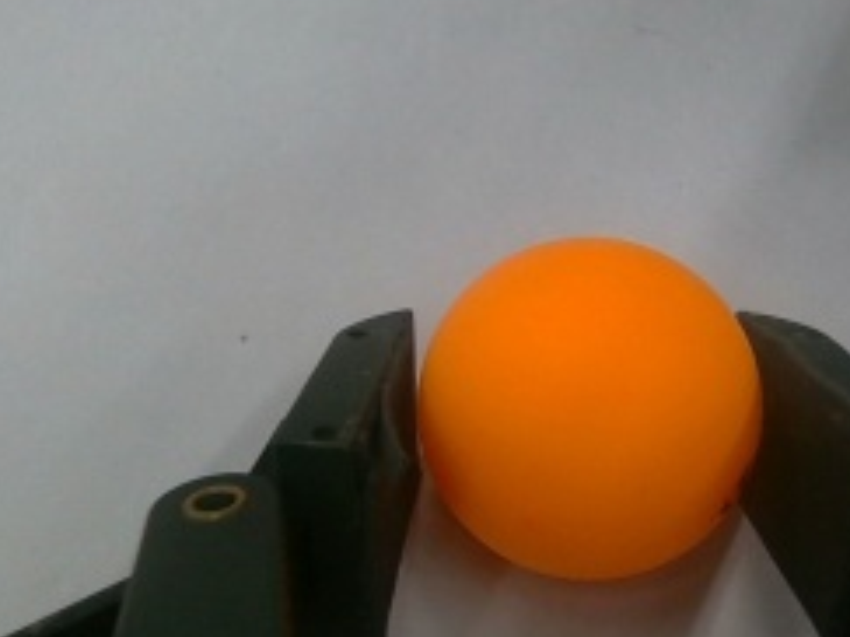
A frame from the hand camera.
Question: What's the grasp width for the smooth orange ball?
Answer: 3.6 cm

